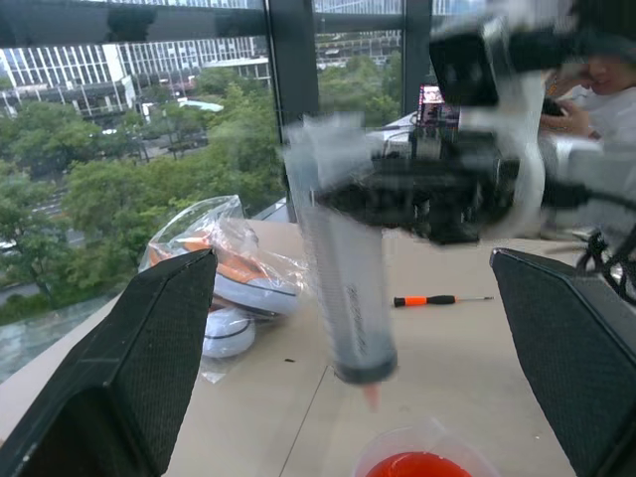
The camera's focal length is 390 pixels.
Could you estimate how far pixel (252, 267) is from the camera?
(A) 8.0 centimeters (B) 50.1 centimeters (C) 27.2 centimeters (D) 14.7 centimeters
(B)
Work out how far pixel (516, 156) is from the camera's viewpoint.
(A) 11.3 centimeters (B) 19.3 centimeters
(B)
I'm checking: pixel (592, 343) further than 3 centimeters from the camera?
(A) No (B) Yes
(B)
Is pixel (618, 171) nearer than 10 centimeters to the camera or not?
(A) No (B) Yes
(A)
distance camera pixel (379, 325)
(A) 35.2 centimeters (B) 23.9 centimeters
(B)
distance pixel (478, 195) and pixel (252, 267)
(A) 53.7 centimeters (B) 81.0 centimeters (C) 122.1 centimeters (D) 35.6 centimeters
(D)
